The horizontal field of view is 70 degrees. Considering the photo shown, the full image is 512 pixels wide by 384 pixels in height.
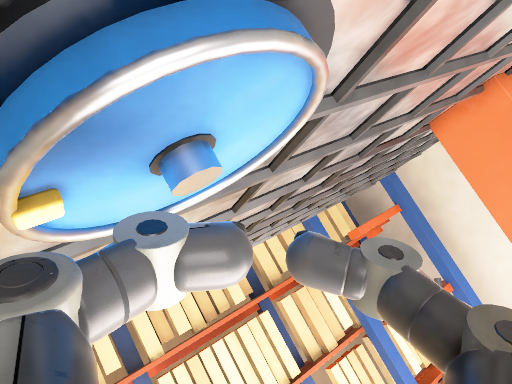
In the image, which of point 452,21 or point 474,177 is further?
point 474,177

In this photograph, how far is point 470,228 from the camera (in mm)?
3002

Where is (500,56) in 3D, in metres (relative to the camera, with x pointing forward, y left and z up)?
(0.477, -0.317, 0.176)

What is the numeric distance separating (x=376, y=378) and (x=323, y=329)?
1.842 ft

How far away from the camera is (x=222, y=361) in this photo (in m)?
2.425

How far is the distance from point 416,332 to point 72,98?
0.120m

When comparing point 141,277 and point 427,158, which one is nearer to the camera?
point 141,277

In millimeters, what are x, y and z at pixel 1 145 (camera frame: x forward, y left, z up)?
(115, 80, 15)

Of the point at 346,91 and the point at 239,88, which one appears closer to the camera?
the point at 239,88

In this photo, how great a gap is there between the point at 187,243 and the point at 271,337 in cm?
265.6

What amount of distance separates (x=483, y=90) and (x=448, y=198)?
266.4 centimetres

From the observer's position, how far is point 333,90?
30.9 cm

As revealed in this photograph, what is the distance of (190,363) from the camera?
7.702 feet

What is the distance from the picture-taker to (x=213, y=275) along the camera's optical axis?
12.6cm

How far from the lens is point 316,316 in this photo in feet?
9.107

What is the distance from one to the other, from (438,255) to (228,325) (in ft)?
5.470

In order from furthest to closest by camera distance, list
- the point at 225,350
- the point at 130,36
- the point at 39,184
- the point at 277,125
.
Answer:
the point at 225,350 → the point at 277,125 → the point at 39,184 → the point at 130,36

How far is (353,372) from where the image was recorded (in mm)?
2756

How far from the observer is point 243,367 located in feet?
8.060

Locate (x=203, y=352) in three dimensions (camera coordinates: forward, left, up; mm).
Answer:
(2413, 344, -1053)

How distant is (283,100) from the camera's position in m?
0.186

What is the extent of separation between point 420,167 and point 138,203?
10.912 ft

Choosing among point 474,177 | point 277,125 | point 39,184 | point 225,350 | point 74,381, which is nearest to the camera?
point 74,381
